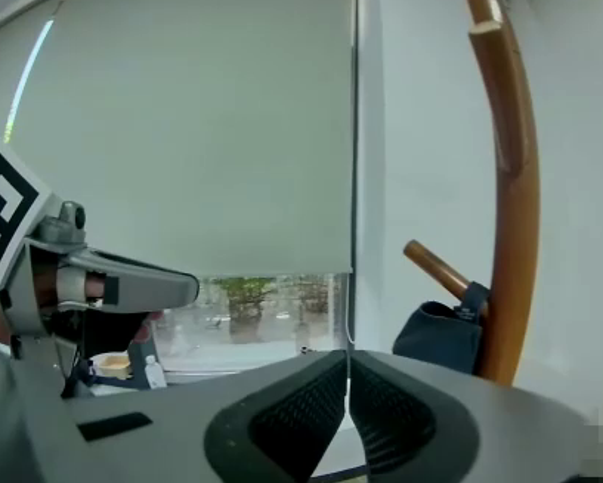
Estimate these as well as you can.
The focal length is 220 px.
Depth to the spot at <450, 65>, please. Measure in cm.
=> It's about 62.7 centimetres away.
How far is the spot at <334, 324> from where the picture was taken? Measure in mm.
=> 1153 millimetres.
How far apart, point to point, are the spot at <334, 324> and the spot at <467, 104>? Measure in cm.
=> Somewhere around 121.5 centimetres.
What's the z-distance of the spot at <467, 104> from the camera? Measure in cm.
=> Roughly 64.3 centimetres from the viewpoint.
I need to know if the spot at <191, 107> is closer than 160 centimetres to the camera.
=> yep
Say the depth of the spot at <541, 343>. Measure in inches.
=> It's about 28.9 inches away.
